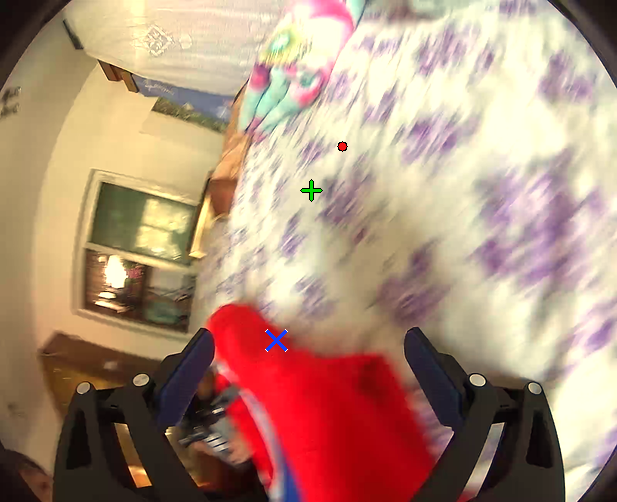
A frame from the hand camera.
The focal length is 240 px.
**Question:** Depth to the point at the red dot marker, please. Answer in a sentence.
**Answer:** That's 0.217 meters.

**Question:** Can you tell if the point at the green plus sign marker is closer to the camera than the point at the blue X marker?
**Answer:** No

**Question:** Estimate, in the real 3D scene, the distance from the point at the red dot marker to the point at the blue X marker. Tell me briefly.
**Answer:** About 0.197 meters apart.

